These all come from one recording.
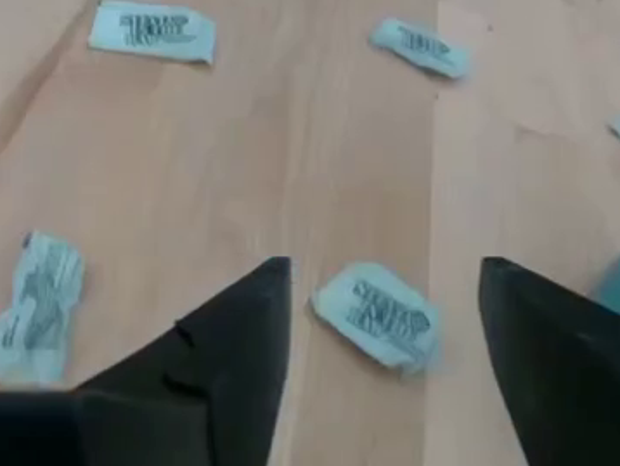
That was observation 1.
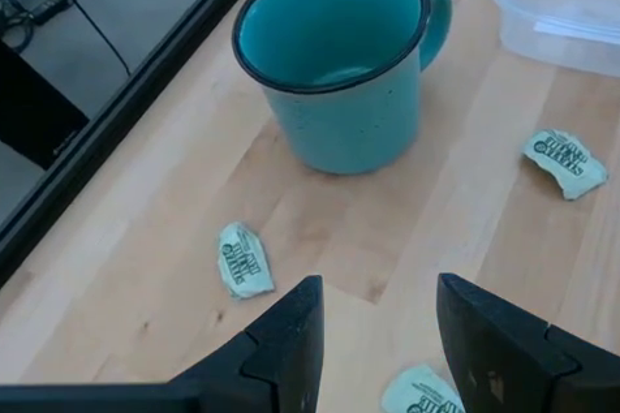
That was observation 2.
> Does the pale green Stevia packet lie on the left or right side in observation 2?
Right
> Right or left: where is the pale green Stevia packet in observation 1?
Left
